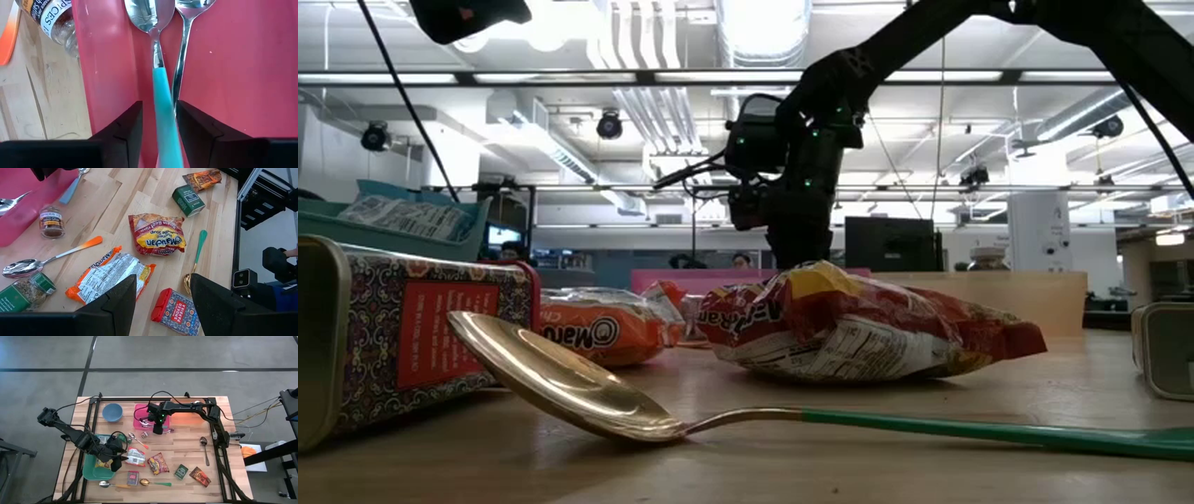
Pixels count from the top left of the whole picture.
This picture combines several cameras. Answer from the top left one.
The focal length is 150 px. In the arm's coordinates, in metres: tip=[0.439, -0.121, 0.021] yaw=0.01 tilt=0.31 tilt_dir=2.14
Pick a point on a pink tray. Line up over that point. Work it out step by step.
Pink tray: at (223, 70)
Where the gripper would land: (163, 106)
Offset right in the picture: about 0.048 m
Offset up in the picture: about 0.027 m
Picture right, in the arm's axes = (cos(yaw), sin(yaw)) = (cos(0.01), sin(0.01)) = (1.000, 0.010)
Picture up, in the arm's axes = (-sin(yaw), cos(yaw)) = (-0.010, 1.000)
Move = offset right * picture right + offset up * picture up = 0.048 * (1.000, 0.010) + 0.027 * (-0.010, 1.000) = (0.048, 0.027) m
New position = tip + move = (0.439, -0.121) + (0.048, 0.027) = (0.487, -0.094) m
Length of the move = sqrt(0.048^2 + 0.027^2) = 0.055 m
Already lined up (within 0.02 m)? 0.055 >= 0.02, so no
